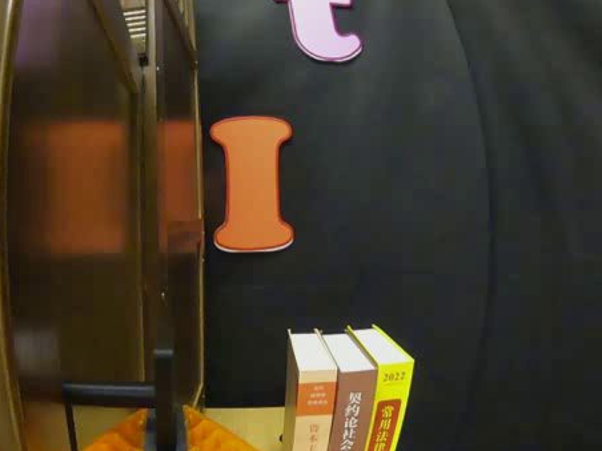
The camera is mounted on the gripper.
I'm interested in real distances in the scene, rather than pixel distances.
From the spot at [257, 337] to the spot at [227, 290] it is 13.6 cm.
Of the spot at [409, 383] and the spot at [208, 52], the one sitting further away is the spot at [208, 52].
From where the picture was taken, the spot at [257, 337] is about 89.6 cm away.
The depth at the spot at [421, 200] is 93.4 cm.
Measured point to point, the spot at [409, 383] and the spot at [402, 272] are 50.9 cm apart.
